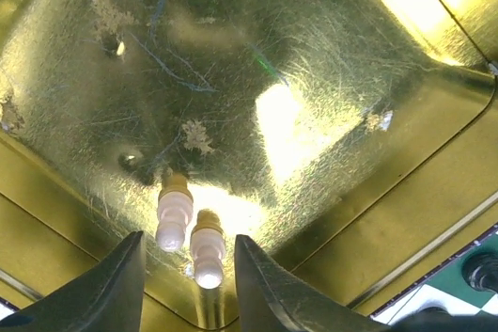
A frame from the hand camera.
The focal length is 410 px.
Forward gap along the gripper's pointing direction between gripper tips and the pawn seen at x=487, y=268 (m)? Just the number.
0.009
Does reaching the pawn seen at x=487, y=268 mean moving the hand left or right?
right
